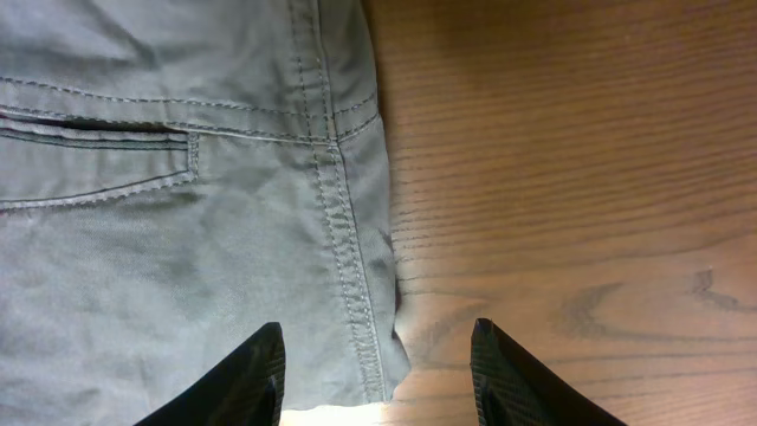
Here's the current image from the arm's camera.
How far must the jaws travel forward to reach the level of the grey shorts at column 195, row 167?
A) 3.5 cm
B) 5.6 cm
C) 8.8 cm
C

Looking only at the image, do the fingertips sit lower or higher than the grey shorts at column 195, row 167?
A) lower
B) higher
A

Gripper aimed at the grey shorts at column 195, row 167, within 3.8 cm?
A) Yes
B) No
B

